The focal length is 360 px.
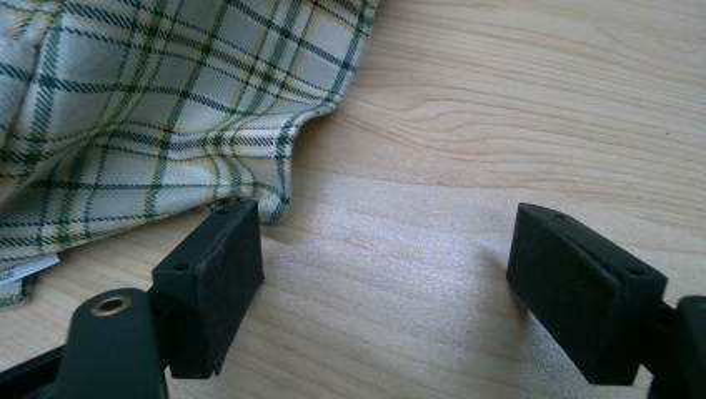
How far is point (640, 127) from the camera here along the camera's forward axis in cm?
13.5

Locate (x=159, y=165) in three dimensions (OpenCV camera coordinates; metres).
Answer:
(-0.059, -0.010, 0.111)

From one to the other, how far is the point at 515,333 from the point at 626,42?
0.474ft

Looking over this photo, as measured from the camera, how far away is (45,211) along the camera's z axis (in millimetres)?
99

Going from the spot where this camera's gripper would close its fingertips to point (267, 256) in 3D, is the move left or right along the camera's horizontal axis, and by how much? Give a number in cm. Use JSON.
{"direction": "left", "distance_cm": 3.4}

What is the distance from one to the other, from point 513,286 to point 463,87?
81 mm

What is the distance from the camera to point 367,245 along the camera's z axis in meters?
0.111

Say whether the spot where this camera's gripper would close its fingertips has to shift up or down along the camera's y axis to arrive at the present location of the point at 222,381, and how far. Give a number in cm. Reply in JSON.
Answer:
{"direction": "down", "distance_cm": 4.1}

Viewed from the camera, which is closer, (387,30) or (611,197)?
(611,197)

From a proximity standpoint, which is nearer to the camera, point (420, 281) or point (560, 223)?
point (560, 223)

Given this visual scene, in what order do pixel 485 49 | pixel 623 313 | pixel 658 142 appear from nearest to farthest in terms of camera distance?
pixel 623 313
pixel 658 142
pixel 485 49

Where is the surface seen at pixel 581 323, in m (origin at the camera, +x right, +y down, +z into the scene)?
(0.043, 0.023, 0.067)

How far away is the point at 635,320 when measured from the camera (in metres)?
0.060

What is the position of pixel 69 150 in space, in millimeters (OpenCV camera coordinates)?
(-71, -12, 90)

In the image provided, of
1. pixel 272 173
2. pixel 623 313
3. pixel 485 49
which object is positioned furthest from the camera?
pixel 485 49

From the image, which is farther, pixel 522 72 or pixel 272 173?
pixel 522 72

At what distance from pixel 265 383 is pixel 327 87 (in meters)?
0.093

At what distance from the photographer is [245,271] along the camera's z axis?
80 millimetres

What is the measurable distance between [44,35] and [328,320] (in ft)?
0.301

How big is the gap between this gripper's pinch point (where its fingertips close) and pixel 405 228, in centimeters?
0.8

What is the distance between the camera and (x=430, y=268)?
0.107 meters

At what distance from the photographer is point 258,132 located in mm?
102

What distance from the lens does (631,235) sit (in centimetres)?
11.3

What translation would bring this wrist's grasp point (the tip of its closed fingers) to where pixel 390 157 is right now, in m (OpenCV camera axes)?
(0.005, -0.021, 0.015)

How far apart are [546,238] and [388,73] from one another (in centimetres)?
9.6

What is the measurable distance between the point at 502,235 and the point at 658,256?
4.7cm

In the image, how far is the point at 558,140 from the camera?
131 mm
